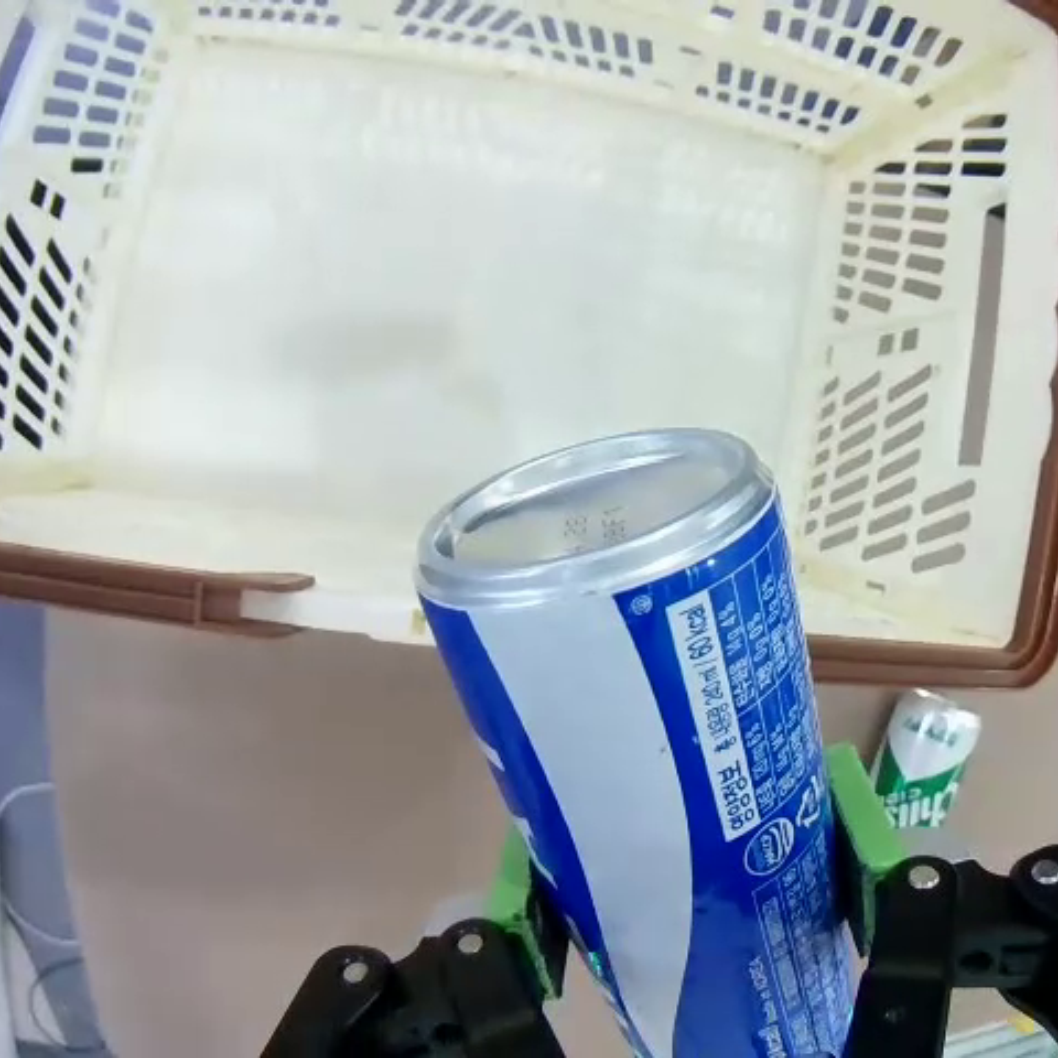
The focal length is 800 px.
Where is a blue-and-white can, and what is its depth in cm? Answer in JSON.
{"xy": [644, 730], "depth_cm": 9.5}
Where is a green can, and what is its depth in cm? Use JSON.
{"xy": [922, 761], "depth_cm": 45.0}
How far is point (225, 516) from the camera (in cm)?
33.2
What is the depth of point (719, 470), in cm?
10.2
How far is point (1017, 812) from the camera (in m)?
0.537
